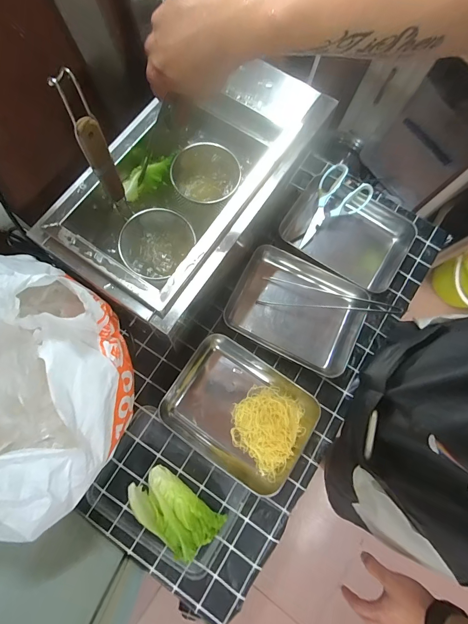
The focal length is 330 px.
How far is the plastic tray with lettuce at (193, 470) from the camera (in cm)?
57.6
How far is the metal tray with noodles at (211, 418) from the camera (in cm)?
61.8
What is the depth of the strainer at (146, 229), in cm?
44.1
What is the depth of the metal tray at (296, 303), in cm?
66.8
